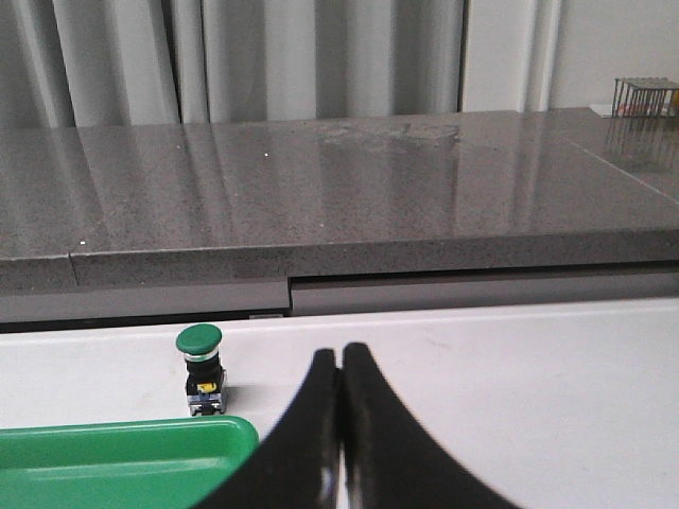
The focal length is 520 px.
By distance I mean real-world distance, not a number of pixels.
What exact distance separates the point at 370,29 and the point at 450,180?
1.658ft

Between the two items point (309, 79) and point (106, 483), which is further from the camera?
point (309, 79)

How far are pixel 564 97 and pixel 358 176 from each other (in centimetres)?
60.5

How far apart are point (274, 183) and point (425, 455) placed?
2.250 ft

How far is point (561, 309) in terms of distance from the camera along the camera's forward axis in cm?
61.0

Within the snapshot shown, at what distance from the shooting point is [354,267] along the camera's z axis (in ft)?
1.882

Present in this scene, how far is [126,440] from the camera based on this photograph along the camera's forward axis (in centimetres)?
42.6

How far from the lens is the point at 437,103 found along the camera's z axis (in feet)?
3.695

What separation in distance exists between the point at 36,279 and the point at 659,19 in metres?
1.175

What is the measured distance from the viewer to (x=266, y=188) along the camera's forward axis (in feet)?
2.374

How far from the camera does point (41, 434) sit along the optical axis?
42.4cm

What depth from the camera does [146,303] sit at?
0.596m

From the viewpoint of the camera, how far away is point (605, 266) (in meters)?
0.609

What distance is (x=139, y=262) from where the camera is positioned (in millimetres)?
558

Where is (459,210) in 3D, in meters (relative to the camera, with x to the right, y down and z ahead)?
(0.150, -0.038, 0.632)

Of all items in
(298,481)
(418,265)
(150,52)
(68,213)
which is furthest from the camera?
(150,52)

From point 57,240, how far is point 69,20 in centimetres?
64.7

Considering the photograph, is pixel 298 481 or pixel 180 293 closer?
pixel 298 481

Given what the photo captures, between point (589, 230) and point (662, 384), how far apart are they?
167mm

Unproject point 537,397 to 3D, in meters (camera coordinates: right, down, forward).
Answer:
(0.185, 0.142, 0.483)

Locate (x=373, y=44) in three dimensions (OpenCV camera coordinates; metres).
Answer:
(0.079, -0.411, 1.088)

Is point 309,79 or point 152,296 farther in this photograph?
point 309,79

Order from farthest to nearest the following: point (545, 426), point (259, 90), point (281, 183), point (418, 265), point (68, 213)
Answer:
point (259, 90) > point (281, 183) > point (68, 213) > point (418, 265) > point (545, 426)
